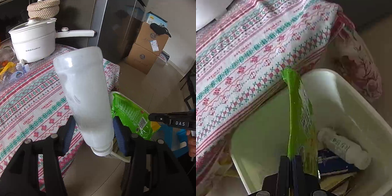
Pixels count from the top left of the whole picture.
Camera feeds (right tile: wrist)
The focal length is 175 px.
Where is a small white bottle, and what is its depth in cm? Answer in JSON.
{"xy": [343, 148], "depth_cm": 38.0}
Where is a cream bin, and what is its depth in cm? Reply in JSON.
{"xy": [374, 115], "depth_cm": 22.6}
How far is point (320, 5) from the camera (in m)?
0.254
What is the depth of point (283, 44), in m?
0.254
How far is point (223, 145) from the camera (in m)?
0.264
